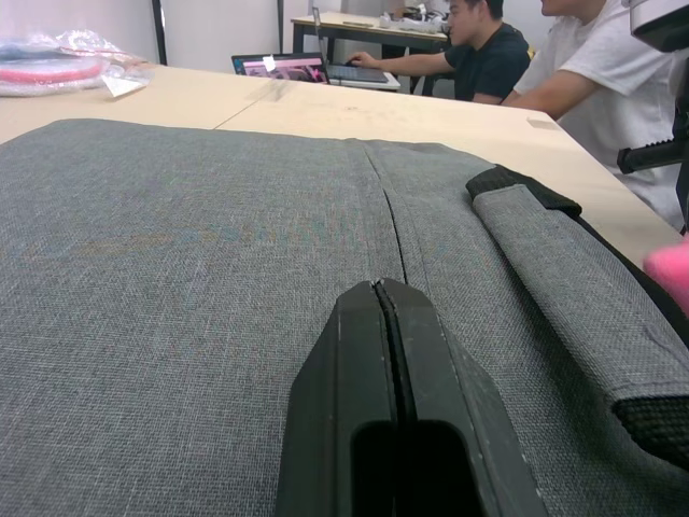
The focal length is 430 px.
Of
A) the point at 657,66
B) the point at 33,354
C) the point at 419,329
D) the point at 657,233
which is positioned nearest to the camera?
the point at 419,329

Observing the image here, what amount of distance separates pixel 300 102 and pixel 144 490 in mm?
541

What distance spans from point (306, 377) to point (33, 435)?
62 mm

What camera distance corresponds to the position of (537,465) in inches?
3.16

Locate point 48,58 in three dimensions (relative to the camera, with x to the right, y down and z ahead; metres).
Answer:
(-0.378, -0.254, 0.534)

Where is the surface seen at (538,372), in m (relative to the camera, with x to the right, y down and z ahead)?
(0.044, 0.026, 0.096)

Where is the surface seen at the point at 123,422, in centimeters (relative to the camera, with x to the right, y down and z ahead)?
(-4.6, 3.4, 8.7)

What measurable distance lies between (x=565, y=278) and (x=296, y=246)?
78 millimetres

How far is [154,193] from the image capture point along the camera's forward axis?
0.163 meters

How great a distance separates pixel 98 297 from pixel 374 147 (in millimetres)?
159

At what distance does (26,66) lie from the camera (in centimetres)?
49.5

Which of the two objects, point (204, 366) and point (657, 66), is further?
point (657, 66)

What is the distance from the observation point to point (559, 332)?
96 mm

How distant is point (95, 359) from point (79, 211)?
0.238 ft

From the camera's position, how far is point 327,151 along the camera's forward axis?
0.225 m

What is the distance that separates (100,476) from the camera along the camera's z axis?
3.14 inches

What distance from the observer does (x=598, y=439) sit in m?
0.083

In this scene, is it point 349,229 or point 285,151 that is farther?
point 285,151

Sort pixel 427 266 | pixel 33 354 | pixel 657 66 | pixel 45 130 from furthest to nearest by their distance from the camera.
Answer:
pixel 657 66
pixel 45 130
pixel 427 266
pixel 33 354

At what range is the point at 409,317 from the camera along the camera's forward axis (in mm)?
74

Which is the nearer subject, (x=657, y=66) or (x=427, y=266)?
(x=427, y=266)

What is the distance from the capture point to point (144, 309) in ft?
0.362
